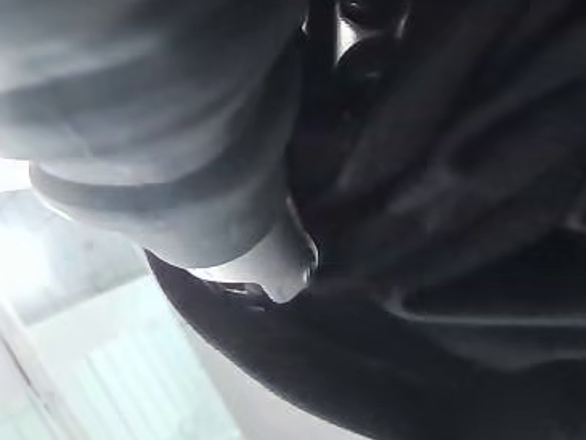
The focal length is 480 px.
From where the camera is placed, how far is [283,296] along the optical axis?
10.4 cm

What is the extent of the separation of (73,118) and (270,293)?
63 millimetres

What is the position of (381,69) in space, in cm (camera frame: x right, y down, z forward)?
(1.3, -2.2, 7.4)

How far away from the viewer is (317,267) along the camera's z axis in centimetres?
10.9

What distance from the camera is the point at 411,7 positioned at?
66mm

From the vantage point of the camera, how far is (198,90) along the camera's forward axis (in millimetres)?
47

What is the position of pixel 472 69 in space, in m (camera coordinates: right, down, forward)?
(0.024, -0.020, 0.065)

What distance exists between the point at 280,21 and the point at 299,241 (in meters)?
0.048

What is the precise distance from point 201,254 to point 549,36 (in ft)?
0.186

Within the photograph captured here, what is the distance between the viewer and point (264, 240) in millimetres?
84

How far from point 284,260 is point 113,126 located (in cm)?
4.9

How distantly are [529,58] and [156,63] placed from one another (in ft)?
0.160

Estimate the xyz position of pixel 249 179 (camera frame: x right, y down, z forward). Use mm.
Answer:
(-5, -5, 61)

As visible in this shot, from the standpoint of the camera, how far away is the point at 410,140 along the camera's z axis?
73mm

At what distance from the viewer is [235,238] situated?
76mm

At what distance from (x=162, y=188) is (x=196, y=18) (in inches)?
0.87

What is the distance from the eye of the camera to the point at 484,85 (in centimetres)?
6.7

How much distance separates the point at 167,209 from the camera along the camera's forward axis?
0.203 feet
